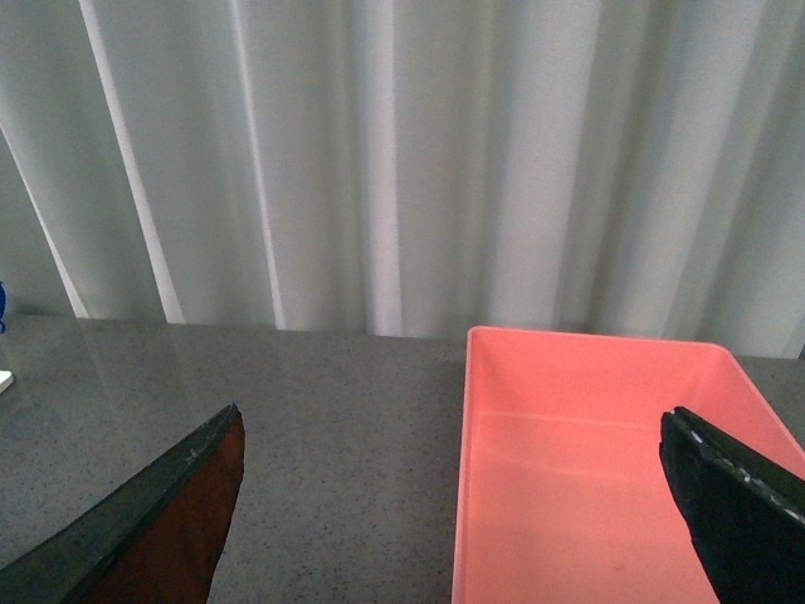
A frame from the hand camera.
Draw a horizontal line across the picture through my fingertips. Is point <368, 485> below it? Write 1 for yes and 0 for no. 1
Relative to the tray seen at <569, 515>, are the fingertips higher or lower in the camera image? higher
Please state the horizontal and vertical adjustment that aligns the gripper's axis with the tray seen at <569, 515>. 13.2 cm right, 29.3 cm down
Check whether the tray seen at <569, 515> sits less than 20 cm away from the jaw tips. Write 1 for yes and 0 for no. 0
